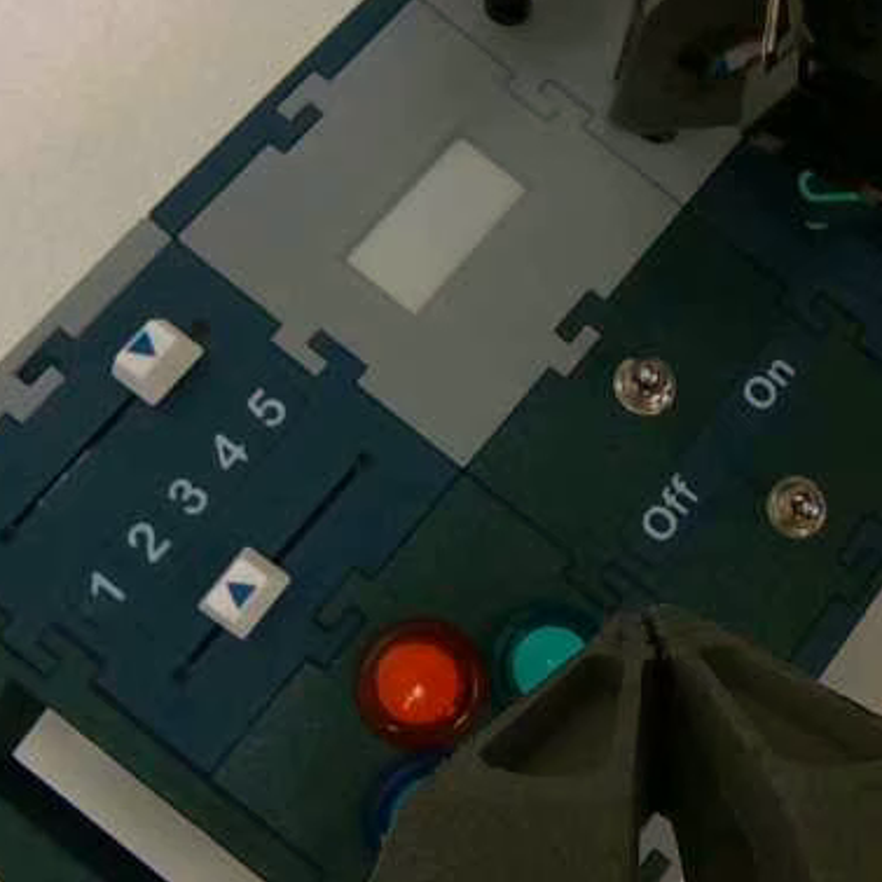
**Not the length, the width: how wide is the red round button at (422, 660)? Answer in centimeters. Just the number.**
3.1

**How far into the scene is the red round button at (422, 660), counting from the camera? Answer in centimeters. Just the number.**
25.2

